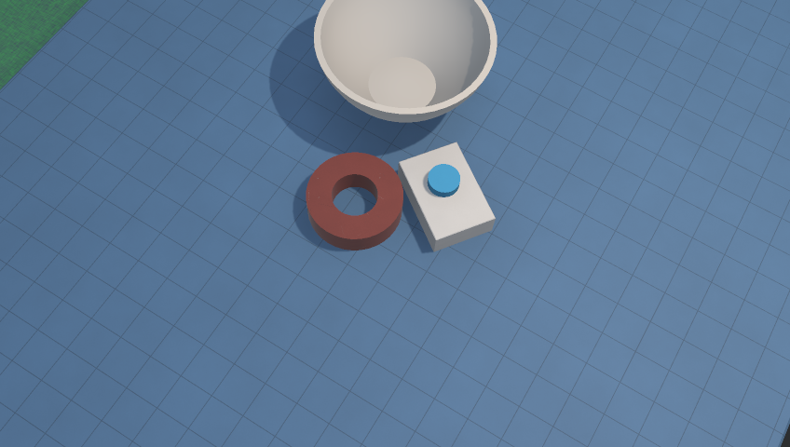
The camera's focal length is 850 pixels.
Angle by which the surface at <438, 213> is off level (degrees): 0
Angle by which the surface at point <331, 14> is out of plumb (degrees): 16
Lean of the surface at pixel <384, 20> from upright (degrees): 34
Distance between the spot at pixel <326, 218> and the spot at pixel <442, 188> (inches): 3.2
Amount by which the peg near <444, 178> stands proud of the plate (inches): 0.3
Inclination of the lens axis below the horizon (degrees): 65
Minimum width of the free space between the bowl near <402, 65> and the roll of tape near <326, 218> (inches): 1.0
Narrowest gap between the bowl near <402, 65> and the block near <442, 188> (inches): 0.9
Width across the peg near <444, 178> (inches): 0.9
